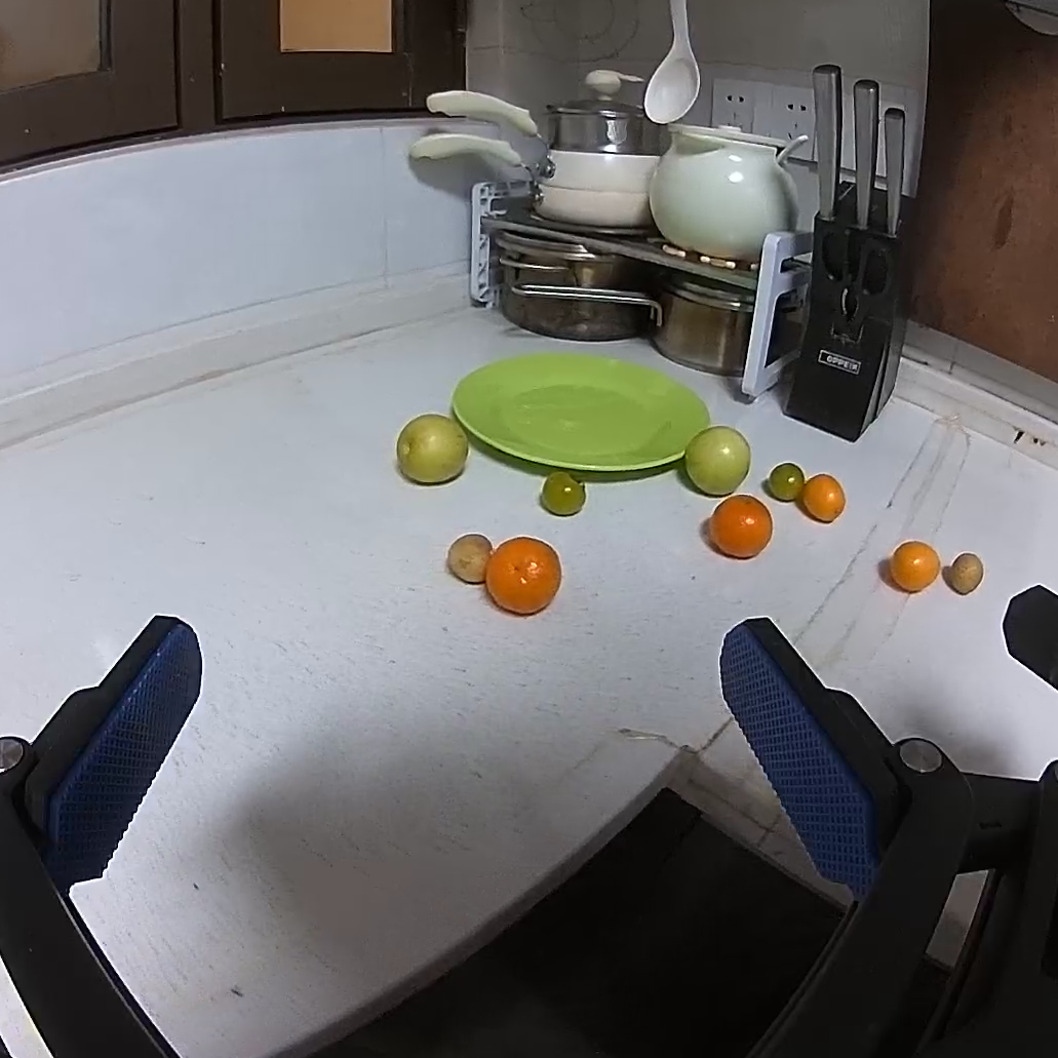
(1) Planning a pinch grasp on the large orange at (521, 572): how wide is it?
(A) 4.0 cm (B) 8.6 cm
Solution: A
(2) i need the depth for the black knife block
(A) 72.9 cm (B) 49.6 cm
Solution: B
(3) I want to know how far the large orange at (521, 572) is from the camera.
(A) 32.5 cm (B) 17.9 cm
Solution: A
